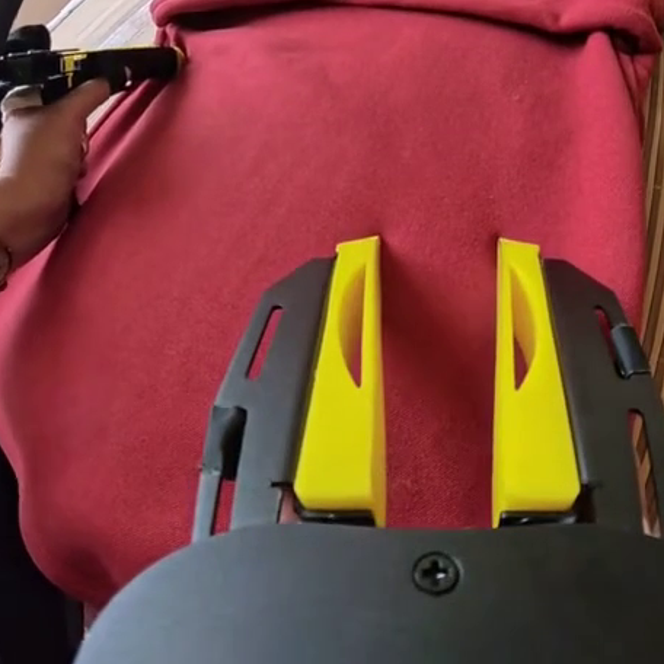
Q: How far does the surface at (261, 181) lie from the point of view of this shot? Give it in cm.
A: 24.2 cm
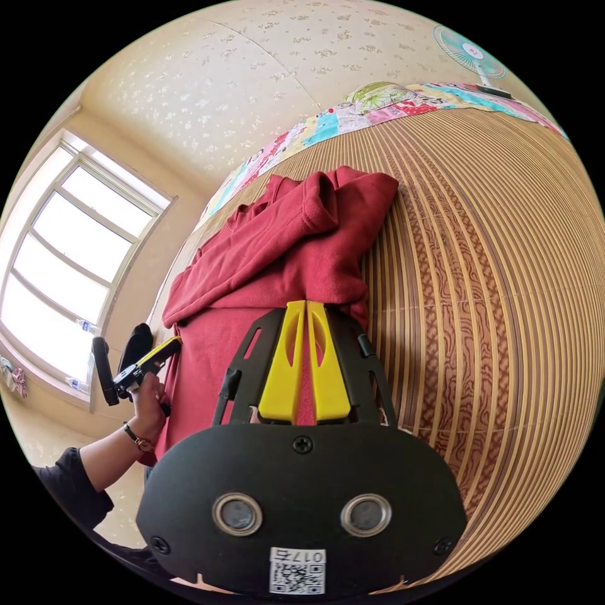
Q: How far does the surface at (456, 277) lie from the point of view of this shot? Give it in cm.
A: 12.2 cm
